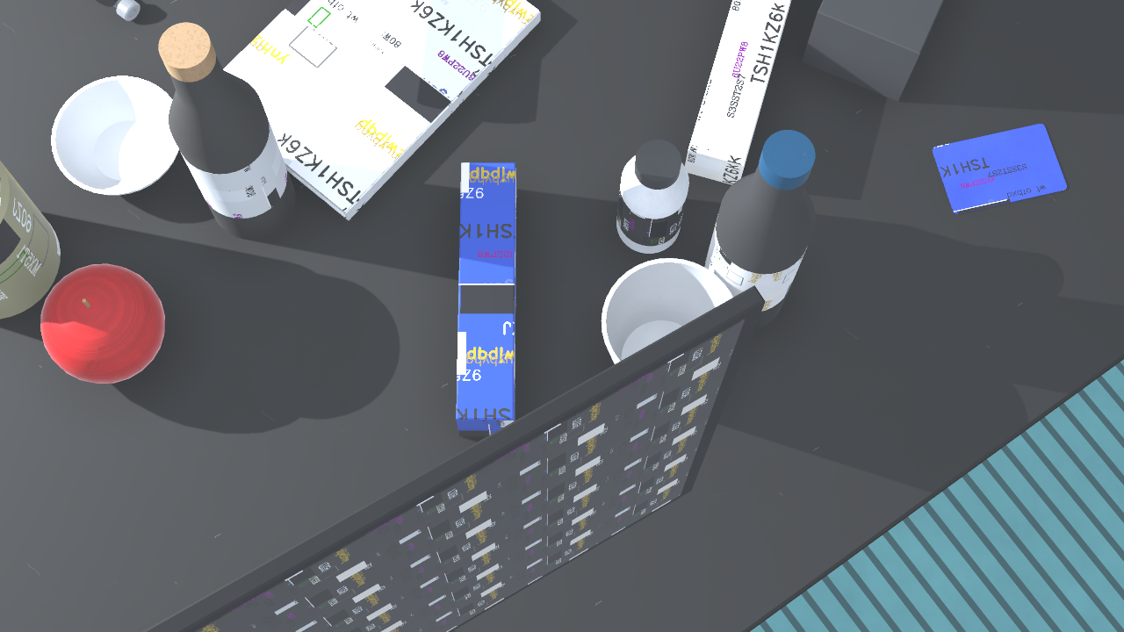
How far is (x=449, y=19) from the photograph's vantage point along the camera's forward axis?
117.6 centimetres

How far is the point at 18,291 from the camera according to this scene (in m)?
1.083

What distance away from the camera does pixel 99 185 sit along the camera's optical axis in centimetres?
113.2

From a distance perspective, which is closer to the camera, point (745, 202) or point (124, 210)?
point (745, 202)

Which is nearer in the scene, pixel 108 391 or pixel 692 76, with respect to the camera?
pixel 108 391

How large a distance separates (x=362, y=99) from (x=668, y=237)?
24.4 centimetres

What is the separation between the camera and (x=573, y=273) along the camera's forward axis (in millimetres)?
1129

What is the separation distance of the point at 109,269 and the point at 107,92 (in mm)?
159

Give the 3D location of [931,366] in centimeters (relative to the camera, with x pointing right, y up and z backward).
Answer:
(25.6, -3.5, -110.9)

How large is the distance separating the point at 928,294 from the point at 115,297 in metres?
0.556

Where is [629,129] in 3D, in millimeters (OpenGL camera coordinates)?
(49, 136, -1165)

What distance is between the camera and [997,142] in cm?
116.3

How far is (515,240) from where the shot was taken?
1.124 m

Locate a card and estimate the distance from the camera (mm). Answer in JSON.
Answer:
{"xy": [998, 168], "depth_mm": 1157}

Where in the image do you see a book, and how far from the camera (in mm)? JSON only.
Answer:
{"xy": [371, 82], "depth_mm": 1159}

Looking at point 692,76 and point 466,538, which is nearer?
point 466,538

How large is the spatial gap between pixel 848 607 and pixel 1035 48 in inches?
36.36

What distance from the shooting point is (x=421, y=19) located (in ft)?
3.858

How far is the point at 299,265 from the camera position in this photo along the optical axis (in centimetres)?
112.9
